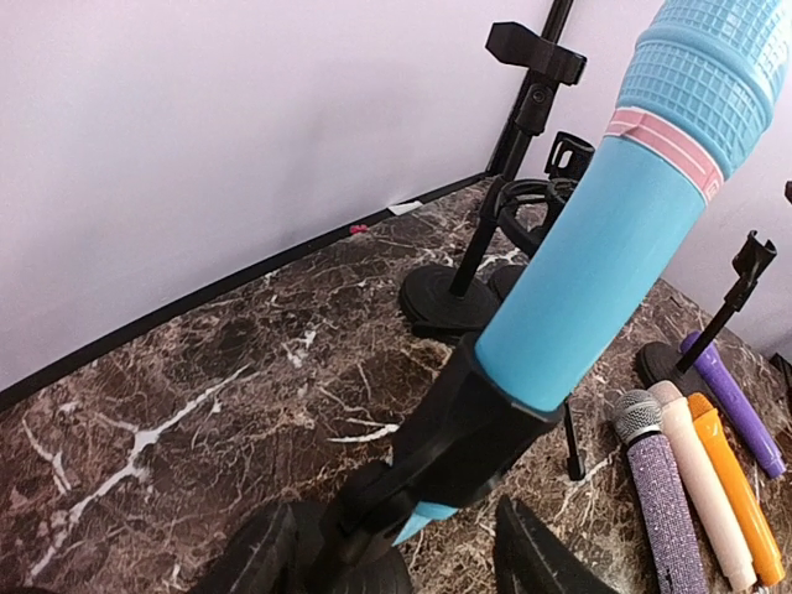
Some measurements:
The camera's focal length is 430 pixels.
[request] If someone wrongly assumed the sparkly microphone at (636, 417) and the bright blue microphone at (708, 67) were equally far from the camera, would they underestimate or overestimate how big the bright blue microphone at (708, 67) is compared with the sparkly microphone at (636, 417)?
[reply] overestimate
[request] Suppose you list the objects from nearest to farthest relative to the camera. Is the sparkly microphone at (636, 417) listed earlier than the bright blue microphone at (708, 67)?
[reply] no
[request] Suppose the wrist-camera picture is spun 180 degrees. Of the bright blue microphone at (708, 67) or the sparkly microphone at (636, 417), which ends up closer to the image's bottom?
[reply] the bright blue microphone
